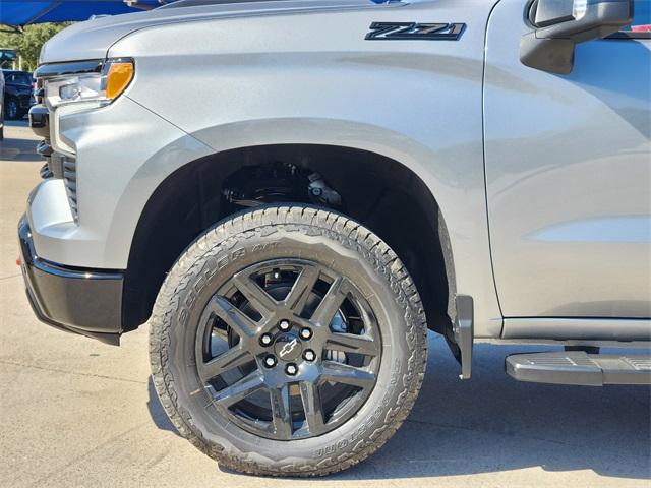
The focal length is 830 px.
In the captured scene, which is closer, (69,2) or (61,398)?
(61,398)

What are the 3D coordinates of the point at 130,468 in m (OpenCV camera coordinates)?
(-0.71, 0.82, 3.02)

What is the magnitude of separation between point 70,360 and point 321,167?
1878 mm

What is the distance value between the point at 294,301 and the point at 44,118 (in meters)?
1.23

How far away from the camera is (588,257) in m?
2.75

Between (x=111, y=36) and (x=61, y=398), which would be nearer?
(x=111, y=36)

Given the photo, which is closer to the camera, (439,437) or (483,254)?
(483,254)

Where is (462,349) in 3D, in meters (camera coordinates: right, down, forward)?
(0.46, 0.36, 2.81)

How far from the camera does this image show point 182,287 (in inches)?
110

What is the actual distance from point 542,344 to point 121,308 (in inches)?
57.9

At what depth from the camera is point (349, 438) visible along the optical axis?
2.88 metres

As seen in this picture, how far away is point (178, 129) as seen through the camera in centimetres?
272

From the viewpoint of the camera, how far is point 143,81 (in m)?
2.74

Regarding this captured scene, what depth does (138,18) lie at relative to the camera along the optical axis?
3037 millimetres

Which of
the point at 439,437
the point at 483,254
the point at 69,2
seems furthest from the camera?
the point at 69,2

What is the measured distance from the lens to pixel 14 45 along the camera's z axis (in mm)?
42219

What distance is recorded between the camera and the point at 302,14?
2.78m

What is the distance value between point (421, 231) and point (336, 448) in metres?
0.87

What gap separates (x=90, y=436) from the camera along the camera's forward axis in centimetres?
328

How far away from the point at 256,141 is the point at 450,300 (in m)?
0.87

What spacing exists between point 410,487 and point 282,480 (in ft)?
1.48

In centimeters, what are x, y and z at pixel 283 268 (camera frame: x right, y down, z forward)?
(-15, 9, 287)

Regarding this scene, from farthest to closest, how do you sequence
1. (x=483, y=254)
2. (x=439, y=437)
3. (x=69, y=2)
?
1. (x=69, y=2)
2. (x=439, y=437)
3. (x=483, y=254)
